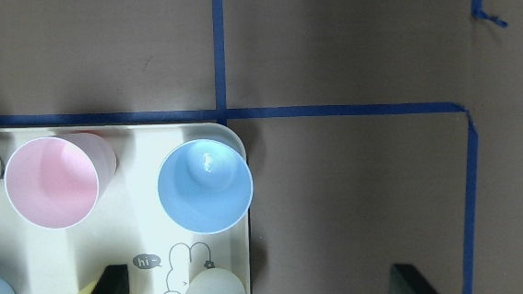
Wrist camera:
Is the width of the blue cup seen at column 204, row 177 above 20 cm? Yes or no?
No
